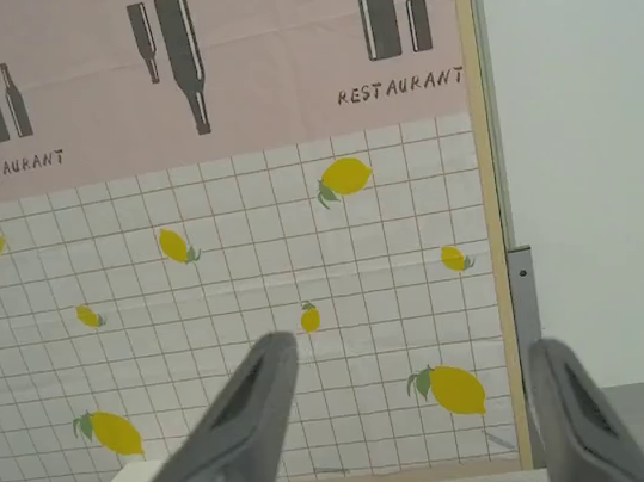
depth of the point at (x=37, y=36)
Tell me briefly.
0.907 m.
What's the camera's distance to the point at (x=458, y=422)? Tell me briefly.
About 0.892 m from the camera.
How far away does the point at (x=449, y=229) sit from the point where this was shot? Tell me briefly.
Roughly 0.832 m from the viewpoint.
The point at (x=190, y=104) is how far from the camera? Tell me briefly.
Somewhere near 0.882 m.
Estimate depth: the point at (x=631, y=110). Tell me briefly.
The camera is 0.916 m from the point at (x=631, y=110).
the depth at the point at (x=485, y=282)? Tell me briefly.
About 0.836 m from the camera.
